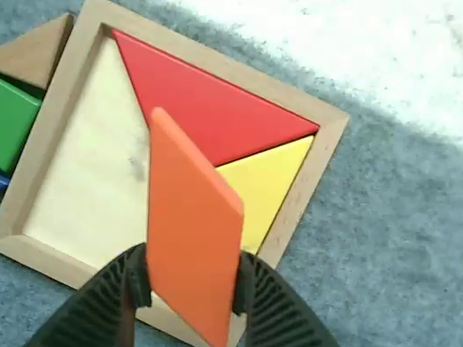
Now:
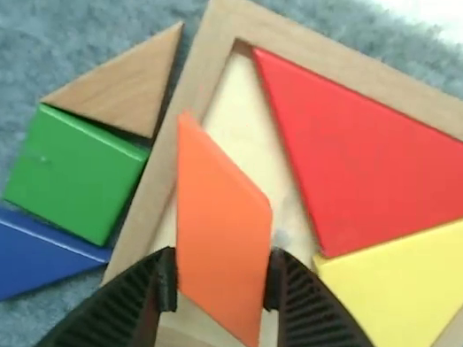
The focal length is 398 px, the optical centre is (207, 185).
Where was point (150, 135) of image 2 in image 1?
[43, 87]
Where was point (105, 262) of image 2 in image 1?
[6, 184]
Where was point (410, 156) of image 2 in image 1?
[220, 105]
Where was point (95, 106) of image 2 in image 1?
[7, 65]
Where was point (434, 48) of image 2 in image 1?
[236, 38]
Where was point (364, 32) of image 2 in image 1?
[191, 27]
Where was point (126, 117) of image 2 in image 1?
[28, 73]
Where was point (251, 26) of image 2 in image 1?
[111, 16]
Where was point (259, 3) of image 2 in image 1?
[123, 7]
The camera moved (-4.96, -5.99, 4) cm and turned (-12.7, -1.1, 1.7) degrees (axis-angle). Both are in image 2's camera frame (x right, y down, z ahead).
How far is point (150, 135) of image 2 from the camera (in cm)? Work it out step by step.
In image 1: (43, 87)
Lens distortion: small
Corrected for the turn = (43, 87) rotated by (12.7, 1.1, -1.7) degrees = (34, -7)
Shift in y = -7 - 135 = -142 px
Pixels from centre = -7 - 185 = -192 px
Depth = (focal length * move down - pixels from centre * move ahead) / shift = (398 * (-5.99) - (-192) * 4) / (-142) = (-2384.02 - (-768)) / (-142) = -1616.02 / (-142) = 11.4 cm
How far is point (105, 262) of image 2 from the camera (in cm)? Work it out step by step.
In image 1: (6, 184)
Lens distortion: small
Corrected for the turn = (6, 184) rotated by (12.7, 1.1, -1.7) degrees = (10, 101)
Shift in y = 101 - 262 = -161 px
Pixels from centre = 101 - 185 = -84 px
Depth = (focal length * move down - pixels from centre * move ahead) / shift = (398 * (-5.99) - (-84) * 4) / (-161) = (-2384.02 - (-336)) / (-161) = -2048.02 / (-161) = 12.7 cm
